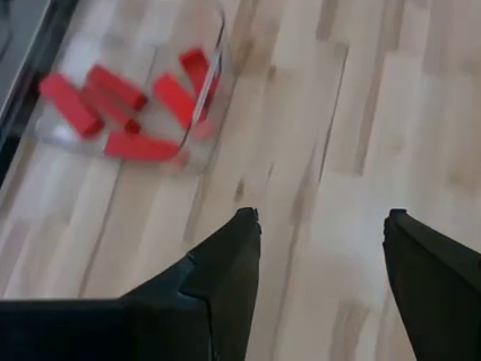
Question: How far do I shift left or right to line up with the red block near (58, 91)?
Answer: Left by 28.3 cm.

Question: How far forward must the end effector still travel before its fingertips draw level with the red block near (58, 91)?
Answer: 33.2 cm.

